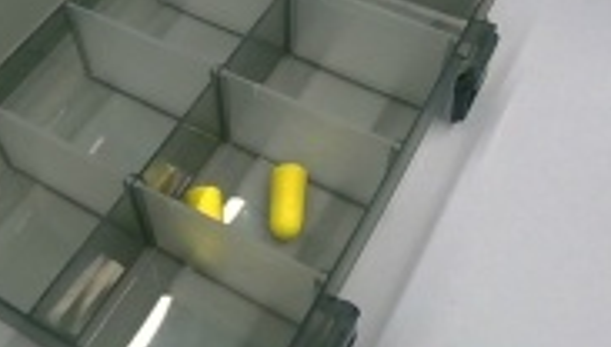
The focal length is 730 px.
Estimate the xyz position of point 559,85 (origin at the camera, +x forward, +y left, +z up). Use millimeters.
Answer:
(291, -98, 35)

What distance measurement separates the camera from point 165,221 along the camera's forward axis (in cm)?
22.0

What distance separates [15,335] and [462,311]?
5.62 inches

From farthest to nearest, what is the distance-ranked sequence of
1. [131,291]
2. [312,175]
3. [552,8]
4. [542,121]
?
[552,8], [542,121], [312,175], [131,291]

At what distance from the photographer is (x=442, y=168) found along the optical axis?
0.881 feet

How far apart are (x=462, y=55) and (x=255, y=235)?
0.305 ft

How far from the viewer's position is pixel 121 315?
0.760 feet

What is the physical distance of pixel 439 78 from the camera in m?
0.238

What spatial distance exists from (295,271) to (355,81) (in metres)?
0.104

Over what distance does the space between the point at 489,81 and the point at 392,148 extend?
0.287 feet

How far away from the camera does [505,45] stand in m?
0.300

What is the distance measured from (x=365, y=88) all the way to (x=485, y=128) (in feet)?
0.154

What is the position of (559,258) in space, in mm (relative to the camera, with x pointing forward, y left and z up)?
(253, -83, -27)

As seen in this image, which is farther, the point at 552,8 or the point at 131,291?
the point at 552,8

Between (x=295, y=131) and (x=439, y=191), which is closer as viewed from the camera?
(x=295, y=131)

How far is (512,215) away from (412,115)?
5.1 centimetres

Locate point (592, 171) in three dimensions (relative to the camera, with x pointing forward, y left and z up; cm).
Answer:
(27.0, -10.1, 0.1)

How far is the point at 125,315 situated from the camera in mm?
232

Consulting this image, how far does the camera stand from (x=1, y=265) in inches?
9.41

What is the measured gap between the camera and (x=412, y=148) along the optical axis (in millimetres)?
231

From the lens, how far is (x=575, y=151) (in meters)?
0.275

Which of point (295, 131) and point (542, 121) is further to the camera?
point (542, 121)

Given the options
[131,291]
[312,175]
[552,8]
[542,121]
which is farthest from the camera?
[552,8]
